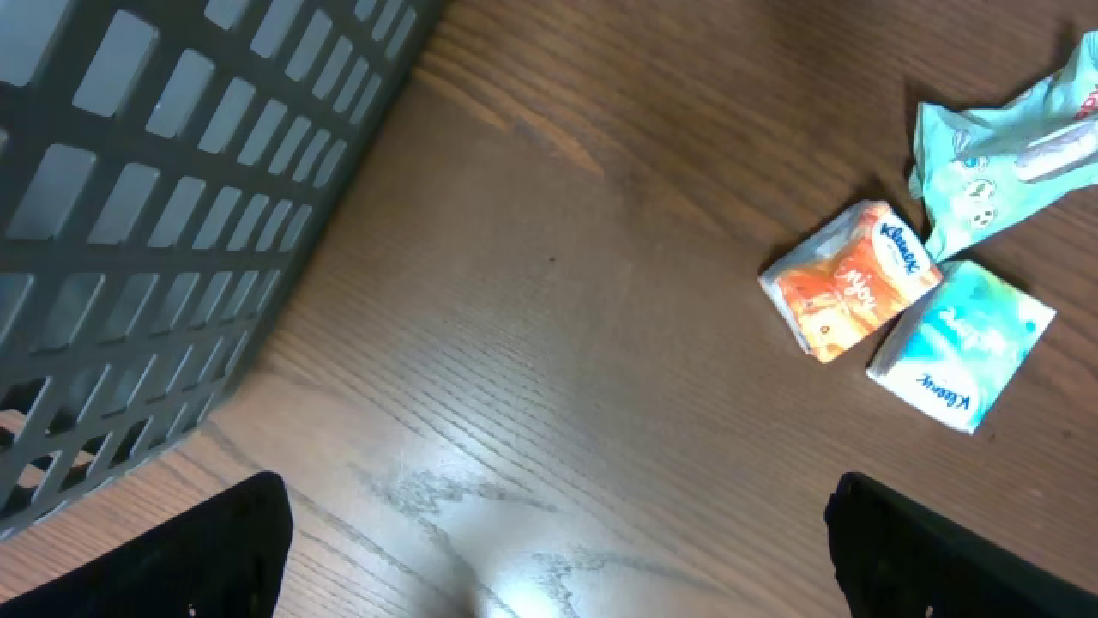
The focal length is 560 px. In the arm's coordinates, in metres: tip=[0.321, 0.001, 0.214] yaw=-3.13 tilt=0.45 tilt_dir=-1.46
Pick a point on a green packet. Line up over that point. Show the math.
Green packet: pixel (1004, 157)
Spot straight below the gripper: (568, 369)
Gap right in the picture ≈ 0.206 m
Gap up in the picture ≈ 0.109 m
Picture right, in the arm's axes = (cos(yaw), sin(yaw)) = (cos(-3.13), sin(-3.13)) = (-1.000, -0.012)
Picture up, in the arm's axes = (-sin(yaw), cos(yaw)) = (0.012, -1.000)
Move = gap right × picture right + gap up × picture up = 0.206 × (-1.000, -0.012) + 0.109 × (0.012, -1.000) = (-0.205, -0.111) m
New position = tip + move = (0.321, 0.001) + (-0.205, -0.111) = (0.116, -0.110) m
Length of the move = √((-0.205)² + (-0.111)²) = 0.233 m
Lined up before the move (within 0.02 m)? 0.233 ≥ 0.02, so no
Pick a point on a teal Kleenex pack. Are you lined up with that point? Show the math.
Teal Kleenex pack: pixel (958, 344)
Spot straight below the gripper: (568, 369)
Gap right in the picture ≈ 0.192 m
Gap up in the picture ≈ 0.019 m
Picture right, in the arm's axes = (cos(yaw), sin(yaw)) = (cos(-3.13), sin(-3.13)) = (-1.000, -0.012)
Picture up, in the arm's axes = (-sin(yaw), cos(yaw)) = (0.012, -1.000)
Move = gap right × picture right + gap up × picture up = 0.192 × (-1.000, -0.012) + 0.019 × (0.012, -1.000) = (-0.192, -0.021) m
New position = tip + move = (0.321, 0.001) + (-0.192, -0.021) = (0.129, -0.020) m
Length of the move = √((-0.192)² + (-0.021)²) = 0.193 m
Lined up (within 0.02 m)? 0.193 ≥ 0.02, so no
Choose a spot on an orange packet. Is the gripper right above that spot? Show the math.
Orange packet: pixel (860, 272)
Spot straight below the gripper: (568, 369)
Gap right in the picture ≈ 0.143 m
Gap up in the picture ≈ 0.054 m
Picture right, in the arm's axes = (cos(yaw), sin(yaw)) = (cos(-3.13), sin(-3.13)) = (-1.000, -0.012)
Picture up, in the arm's axes = (-sin(yaw), cos(yaw)) = (0.012, -1.000)
Move = gap right × picture right + gap up × picture up = 0.143 × (-1.000, -0.012) + 0.054 × (0.012, -1.000) = (-0.142, -0.056) m
New position = tip + move = (0.321, 0.001) + (-0.142, -0.056) = (0.179, -0.055) m
Length of the move = √((-0.142)² + (-0.056)²) = 0.153 m
Lined up (within 0.02 m)? 0.153 ≥ 0.02, so no
